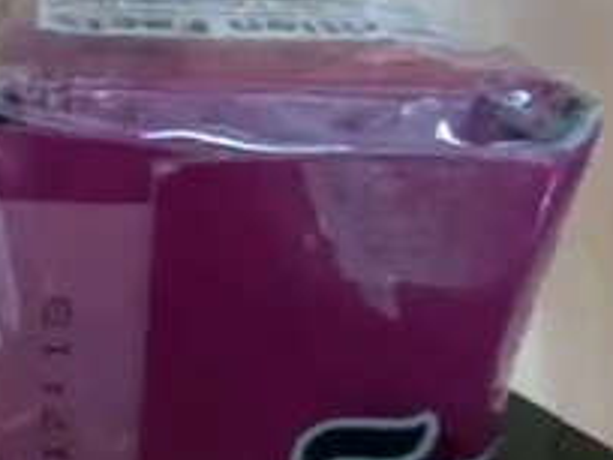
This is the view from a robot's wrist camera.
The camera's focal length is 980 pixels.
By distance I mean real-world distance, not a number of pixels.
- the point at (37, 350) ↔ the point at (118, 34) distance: 0.021 meters.
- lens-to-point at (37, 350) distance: 0.058 meters.
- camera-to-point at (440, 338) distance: 0.062 meters.
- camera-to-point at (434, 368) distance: 0.063 meters.
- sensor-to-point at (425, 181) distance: 0.057 meters.
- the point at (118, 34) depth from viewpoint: 0.063 meters.
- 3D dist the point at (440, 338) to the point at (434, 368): 0.002 meters.
